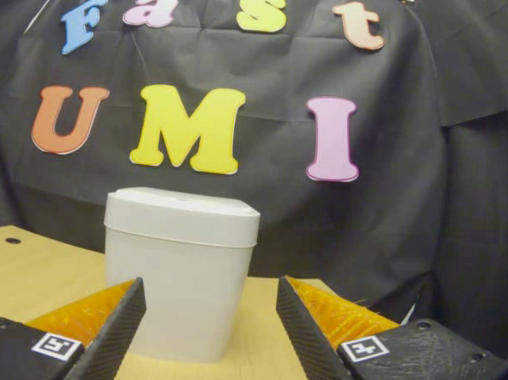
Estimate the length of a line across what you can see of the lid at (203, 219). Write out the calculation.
Real size ≈ 18.8 cm
Endpoints: (106, 206), (257, 227)
Apparent size = √((257 - 106)² + (227 - 206)²) = 152 px
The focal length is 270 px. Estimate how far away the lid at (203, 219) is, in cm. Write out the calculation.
Depth = focal length × real size / apparent size = 270 × 18.8 / 152 = 33.4 cm
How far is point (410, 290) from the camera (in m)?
0.672
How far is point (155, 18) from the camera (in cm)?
93.7
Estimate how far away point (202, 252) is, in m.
0.309
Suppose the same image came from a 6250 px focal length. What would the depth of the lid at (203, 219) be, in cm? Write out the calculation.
Depth = focal length × real size / apparent size = 6250 × 18.8 / 152 = 773.0 cm
